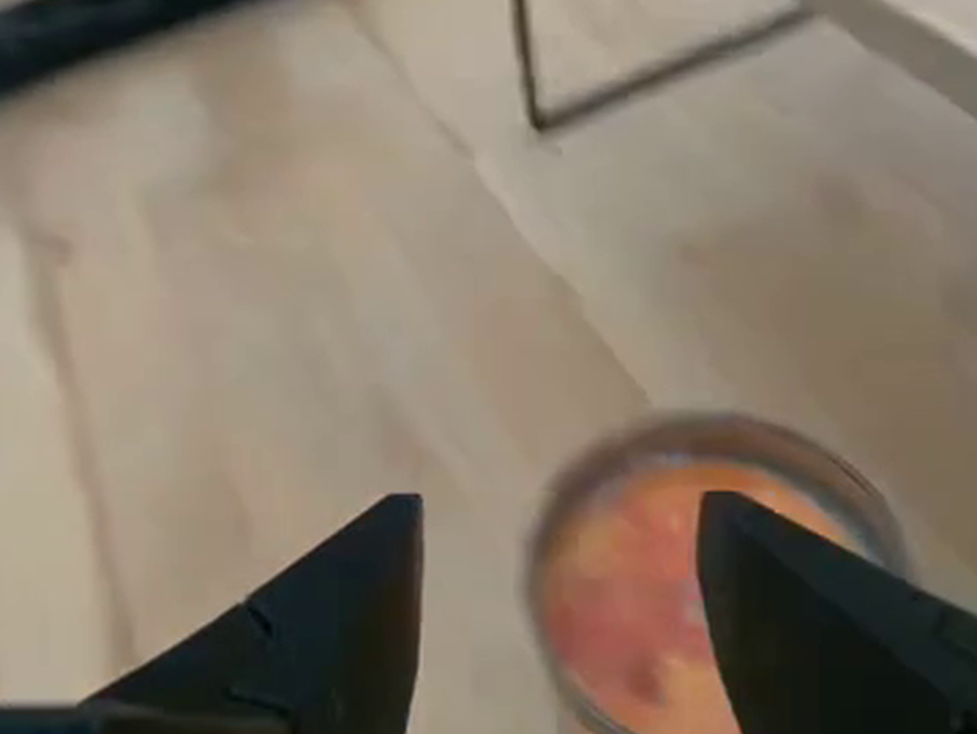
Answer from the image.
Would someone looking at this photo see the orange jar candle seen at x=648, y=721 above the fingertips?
no
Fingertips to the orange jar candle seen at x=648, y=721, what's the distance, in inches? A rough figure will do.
around 3 inches
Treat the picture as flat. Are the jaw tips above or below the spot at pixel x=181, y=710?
above
